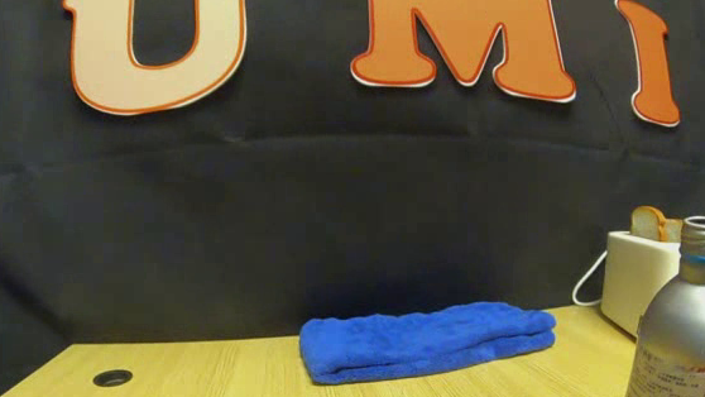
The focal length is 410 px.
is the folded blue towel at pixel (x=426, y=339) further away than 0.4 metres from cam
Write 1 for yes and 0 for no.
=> 1
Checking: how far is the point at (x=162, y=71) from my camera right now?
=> 0.521 metres
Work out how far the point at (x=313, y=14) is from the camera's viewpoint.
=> 0.546 metres
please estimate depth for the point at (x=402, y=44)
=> 0.560 metres
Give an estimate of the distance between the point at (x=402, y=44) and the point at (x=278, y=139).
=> 0.244 metres
